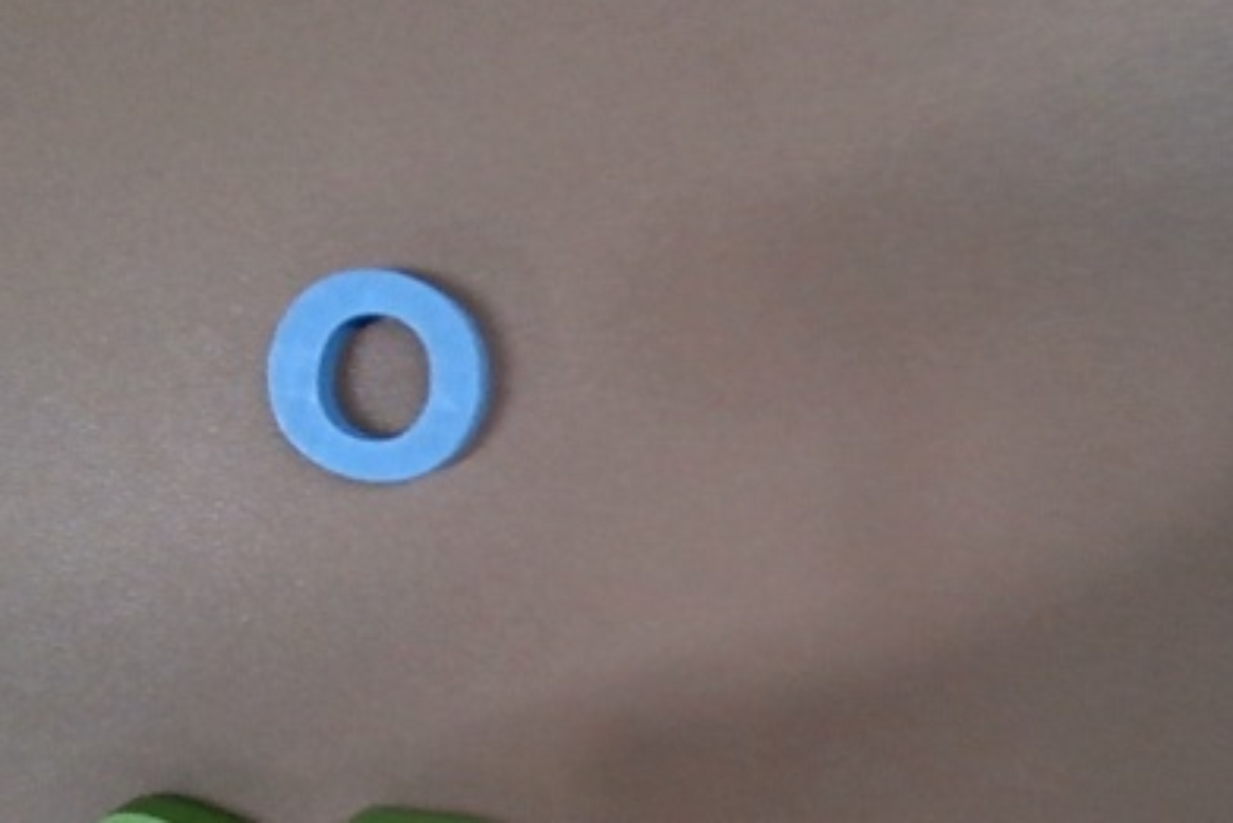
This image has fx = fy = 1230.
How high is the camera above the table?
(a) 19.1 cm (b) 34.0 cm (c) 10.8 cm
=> (a) 19.1 cm
